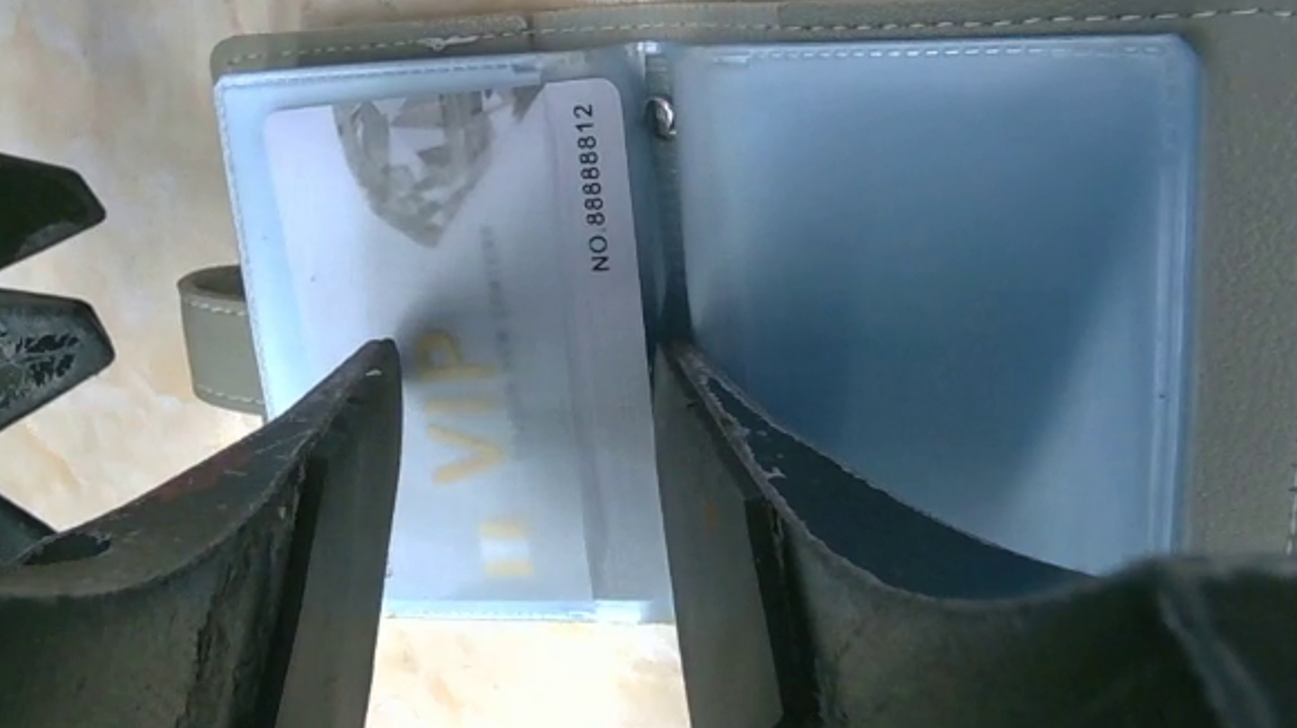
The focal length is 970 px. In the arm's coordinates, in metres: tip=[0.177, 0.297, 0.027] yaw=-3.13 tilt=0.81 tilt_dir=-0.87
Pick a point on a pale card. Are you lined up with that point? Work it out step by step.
Pale card: pixel (445, 208)
Where the gripper would land if lowered straight down: (528, 358)
Gap right in the image ≈ -0.008 m
Gap up in the image ≈ 0.024 m
Image right, in the arm's axes = (cos(yaw), sin(yaw)) = (cos(-3.13), sin(-3.13)) = (-1.000, -0.012)
Image up, in the arm's axes = (-sin(yaw), cos(yaw)) = (0.012, -1.000)
Move = gap right · image right + gap up · image up = -0.008 · (-1.000, -0.012) + 0.024 · (0.012, -1.000) = (0.008, -0.024) m
Target = tip + move = (0.177, 0.297) + (0.008, -0.024) = (0.185, 0.273) m
Distance to move = √(0.008² + (-0.024)²) = 0.025 m
Lined up (within 0.02 m)? 0.025 ≥ 0.02, so no
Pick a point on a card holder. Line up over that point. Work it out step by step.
Card holder: pixel (1271, 242)
Where the gripper would land if lowered straight down: (528, 358)
Gap right in the image ≈ 0.089 m
Gap up in the image ≈ 0.031 m
Image right, in the arm's axes = (cos(yaw), sin(yaw)) = (cos(-3.13), sin(-3.13)) = (-1.000, -0.012)
Image up, in the arm's axes = (-sin(yaw), cos(yaw)) = (0.012, -1.000)
Move = gap right · image right + gap up · image up = 0.089 · (-1.000, -0.012) + 0.031 · (0.012, -1.000) = (-0.089, -0.032) m
Target = tip + move = (0.177, 0.297) + (-0.089, -0.032) = (0.088, 0.265) m
Distance to move = √((-0.089)² + (-0.032)²) = 0.095 m
Lined up before moving (within 0.02 m)? 0.095 ≥ 0.02, so no
